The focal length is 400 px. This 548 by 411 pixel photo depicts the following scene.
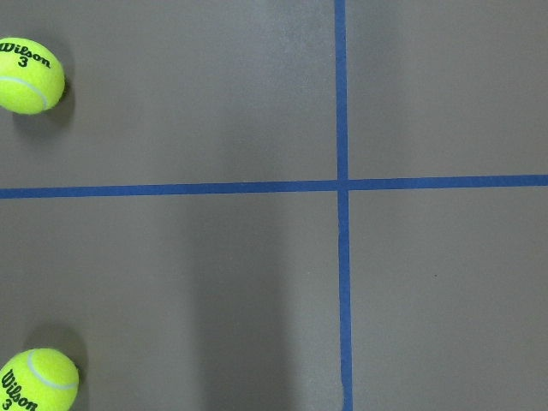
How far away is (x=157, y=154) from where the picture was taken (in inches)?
15.30

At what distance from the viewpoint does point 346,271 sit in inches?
14.45

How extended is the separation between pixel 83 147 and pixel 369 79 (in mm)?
289

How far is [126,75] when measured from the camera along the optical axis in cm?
39.5

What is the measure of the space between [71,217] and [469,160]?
38.6cm

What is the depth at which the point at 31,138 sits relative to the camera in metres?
0.403

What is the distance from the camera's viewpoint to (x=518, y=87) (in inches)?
14.02

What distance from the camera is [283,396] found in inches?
14.54

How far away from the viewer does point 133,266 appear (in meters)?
0.388

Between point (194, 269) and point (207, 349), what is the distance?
3.06 inches

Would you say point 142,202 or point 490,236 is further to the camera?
point 142,202

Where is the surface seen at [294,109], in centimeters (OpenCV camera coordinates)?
(2.0, -9.0, 37.6)

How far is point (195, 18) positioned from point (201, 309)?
0.935 feet

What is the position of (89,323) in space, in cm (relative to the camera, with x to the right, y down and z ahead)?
(-18.3, 11.8, 39.0)

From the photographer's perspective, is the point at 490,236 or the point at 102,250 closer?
the point at 490,236

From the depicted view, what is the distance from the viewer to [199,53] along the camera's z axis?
388 millimetres

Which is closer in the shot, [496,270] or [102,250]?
[496,270]

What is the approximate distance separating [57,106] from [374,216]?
13.15 inches

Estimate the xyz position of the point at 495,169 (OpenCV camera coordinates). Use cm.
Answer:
(20.0, -3.2, 35.6)

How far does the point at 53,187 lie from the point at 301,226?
25.3cm

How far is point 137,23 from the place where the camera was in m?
0.396
